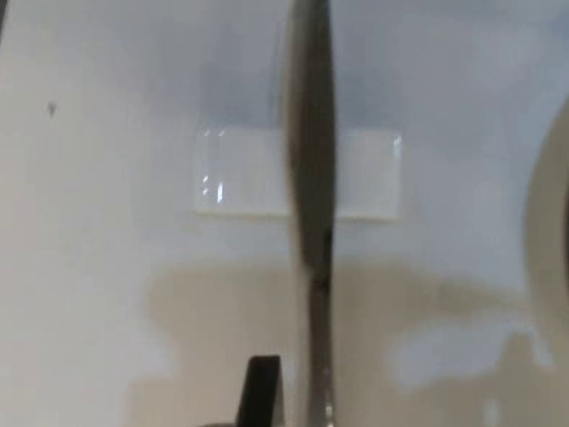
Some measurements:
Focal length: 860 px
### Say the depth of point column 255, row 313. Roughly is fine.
30 centimeters.

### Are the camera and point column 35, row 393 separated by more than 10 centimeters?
Yep.

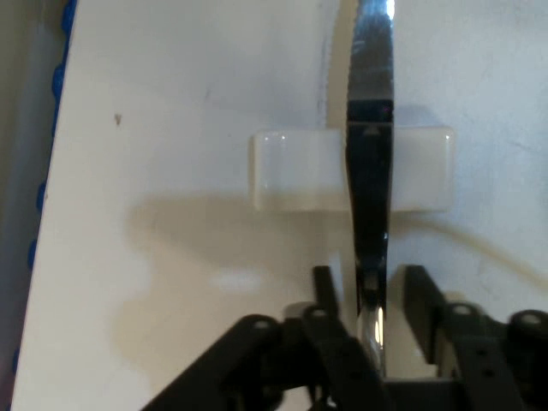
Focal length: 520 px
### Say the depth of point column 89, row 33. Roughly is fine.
21 centimeters.

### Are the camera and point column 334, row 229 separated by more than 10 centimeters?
Yep.

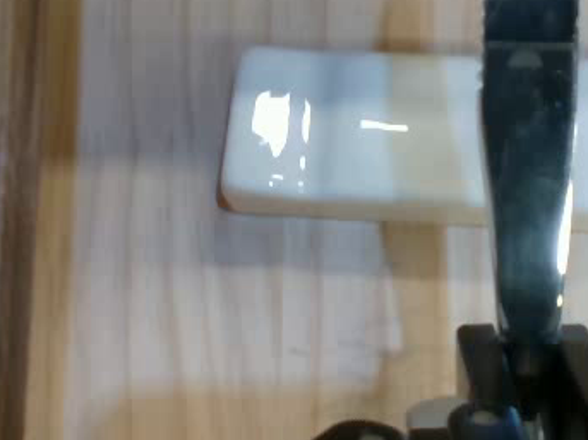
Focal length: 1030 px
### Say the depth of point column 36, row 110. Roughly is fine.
18 centimeters.

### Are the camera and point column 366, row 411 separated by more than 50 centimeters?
Nope.

